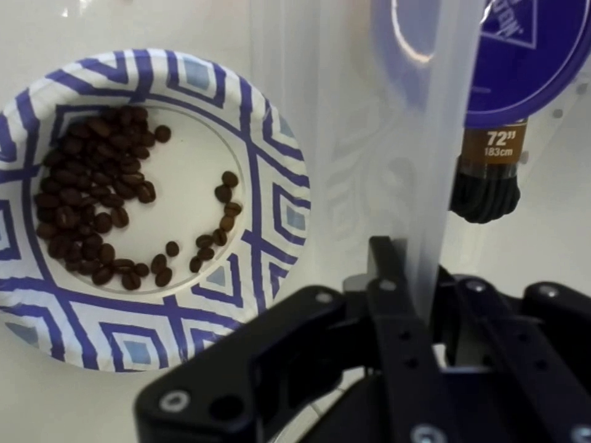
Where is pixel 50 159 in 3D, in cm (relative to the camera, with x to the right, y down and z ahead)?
(-10.1, -2.5, 19.0)

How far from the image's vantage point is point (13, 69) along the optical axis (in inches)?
7.60

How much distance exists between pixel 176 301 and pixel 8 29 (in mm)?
137

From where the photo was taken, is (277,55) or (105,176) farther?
(277,55)

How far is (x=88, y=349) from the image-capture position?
191 millimetres

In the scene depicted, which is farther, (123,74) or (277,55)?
(277,55)

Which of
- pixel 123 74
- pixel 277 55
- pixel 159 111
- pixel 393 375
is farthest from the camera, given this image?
pixel 277 55

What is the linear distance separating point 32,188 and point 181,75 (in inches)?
2.96

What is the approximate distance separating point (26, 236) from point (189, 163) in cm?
7.7

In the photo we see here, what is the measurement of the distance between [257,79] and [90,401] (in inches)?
7.87

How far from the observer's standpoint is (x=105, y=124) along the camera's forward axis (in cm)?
19.6

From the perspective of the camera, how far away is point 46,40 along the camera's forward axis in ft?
0.642

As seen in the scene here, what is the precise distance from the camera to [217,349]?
0.101 meters

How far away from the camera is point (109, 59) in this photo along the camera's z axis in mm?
179

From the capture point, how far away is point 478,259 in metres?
0.377

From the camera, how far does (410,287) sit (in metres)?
0.145

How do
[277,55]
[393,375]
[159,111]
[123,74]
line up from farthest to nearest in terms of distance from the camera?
[277,55]
[159,111]
[123,74]
[393,375]

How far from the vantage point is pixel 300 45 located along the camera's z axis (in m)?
0.250

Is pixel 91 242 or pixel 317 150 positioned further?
pixel 317 150

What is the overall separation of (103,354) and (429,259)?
14.2 cm

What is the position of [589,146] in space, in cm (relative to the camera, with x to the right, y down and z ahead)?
(24.8, -6.4, 37.1)

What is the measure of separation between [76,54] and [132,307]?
0.384 feet

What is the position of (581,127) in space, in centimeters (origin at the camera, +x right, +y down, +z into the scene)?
(23.9, -7.8, 36.8)
